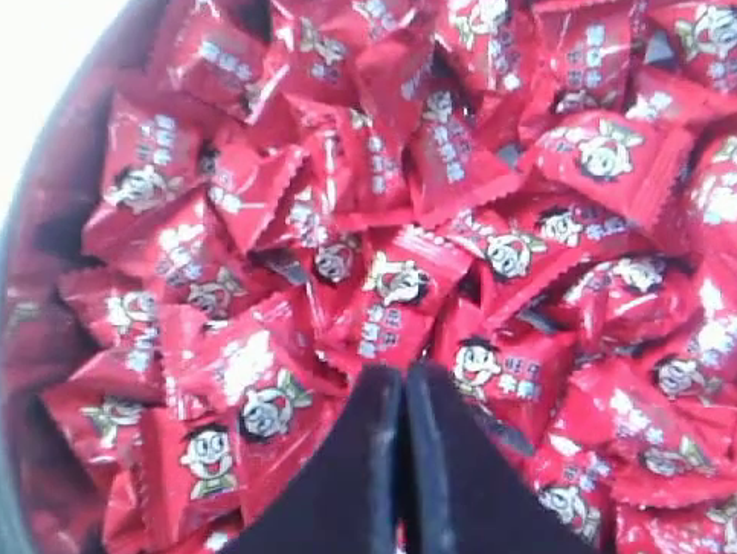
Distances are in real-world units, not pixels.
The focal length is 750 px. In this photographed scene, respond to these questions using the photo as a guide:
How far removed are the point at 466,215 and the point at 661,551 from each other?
0.088m

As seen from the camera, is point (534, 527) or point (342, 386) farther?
point (342, 386)

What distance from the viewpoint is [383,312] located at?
184 millimetres

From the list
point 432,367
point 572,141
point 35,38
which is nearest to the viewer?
point 432,367

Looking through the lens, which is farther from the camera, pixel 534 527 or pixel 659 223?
pixel 659 223

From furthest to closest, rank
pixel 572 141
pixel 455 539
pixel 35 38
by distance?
pixel 35 38 > pixel 572 141 > pixel 455 539

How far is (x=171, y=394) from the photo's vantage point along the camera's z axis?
0.184m

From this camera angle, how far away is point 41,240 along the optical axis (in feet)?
0.602

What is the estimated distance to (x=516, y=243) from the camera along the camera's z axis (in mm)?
180

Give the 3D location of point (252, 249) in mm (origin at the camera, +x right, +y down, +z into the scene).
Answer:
(-29, -7, 191)

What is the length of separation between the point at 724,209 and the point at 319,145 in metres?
0.099

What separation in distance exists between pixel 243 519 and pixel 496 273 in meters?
0.084

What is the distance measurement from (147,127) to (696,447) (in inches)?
5.89

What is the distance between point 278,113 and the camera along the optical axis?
193 millimetres

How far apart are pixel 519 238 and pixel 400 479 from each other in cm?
9.8

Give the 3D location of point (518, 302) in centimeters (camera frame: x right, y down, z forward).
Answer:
(3.6, 0.6, 17.9)

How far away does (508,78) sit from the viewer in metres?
0.191

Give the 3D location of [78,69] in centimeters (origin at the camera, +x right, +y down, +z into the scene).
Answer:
(-6.8, -4.9, 17.8)

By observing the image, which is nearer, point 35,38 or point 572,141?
point 572,141

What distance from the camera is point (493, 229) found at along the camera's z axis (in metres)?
0.183

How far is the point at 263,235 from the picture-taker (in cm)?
19.1

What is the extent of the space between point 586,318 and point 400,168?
5.8 cm

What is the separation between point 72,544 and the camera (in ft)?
0.578
